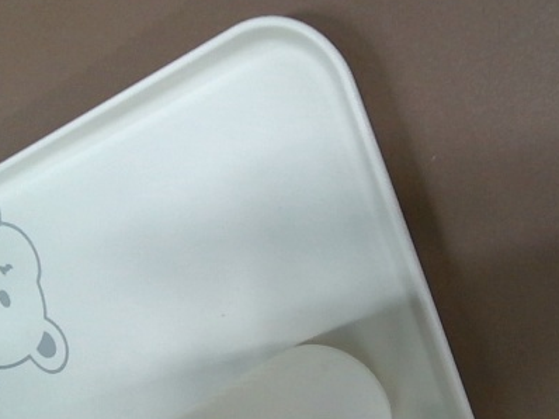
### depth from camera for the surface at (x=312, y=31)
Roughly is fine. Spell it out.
Eight inches

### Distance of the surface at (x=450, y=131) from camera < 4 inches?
Nope

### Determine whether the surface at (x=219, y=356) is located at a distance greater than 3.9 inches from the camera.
Yep

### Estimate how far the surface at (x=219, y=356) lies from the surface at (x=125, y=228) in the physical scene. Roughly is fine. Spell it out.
Three inches

